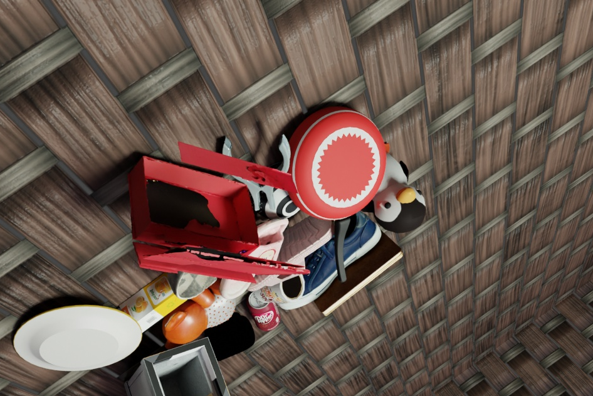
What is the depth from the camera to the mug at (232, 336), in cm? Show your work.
Edges: (212, 347), (252, 324)
Actual size across the line of sight ≈ 10.7 cm
Size in pixels = √((252 − 212)² + (347 − 324)²) = 46 px
Focal length ≈ 580 px
Depth = focal length × actual size ÷ size in pixels = 580 × 10.7 ÷ 46 = 134.9 cm
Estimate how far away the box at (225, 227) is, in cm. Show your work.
Edges: (134, 249), (307, 270)
Actual size across the line of sight ≈ 26.4 cm
Size in pixels = √((307 − 134)² + (270 − 249)²) = 174 px
Depth = focal length × actual size ÷ size in pixels = 580 × 26.4 ÷ 174 = 88.0 cm
